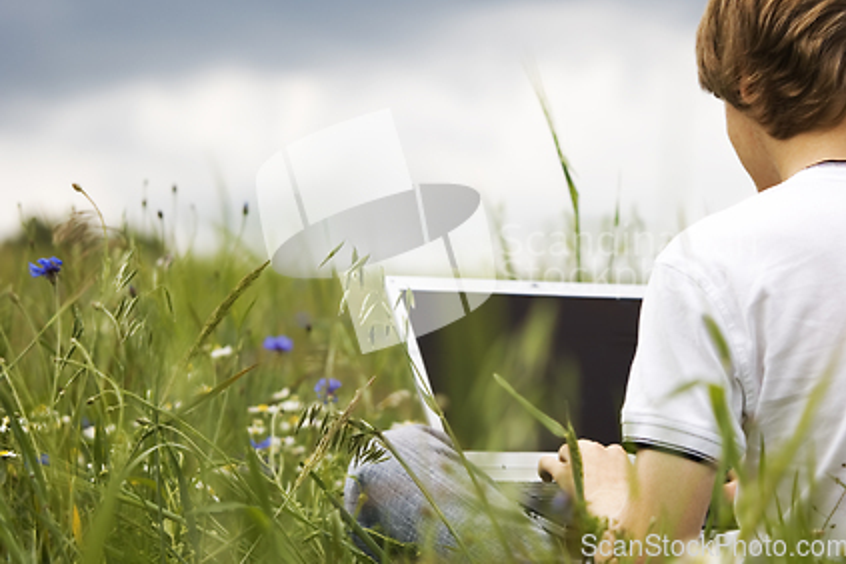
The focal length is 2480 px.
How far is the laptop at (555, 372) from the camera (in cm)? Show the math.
Edge pixels: (385, 287), (644, 287)
Actual size ≈ 29.0 cm
Apparent size = 644 − 385 = 259 px
Depth = focal length × actual size ÷ apparent size = 2480 × 29.0 ÷ 259 = 277.7 cm
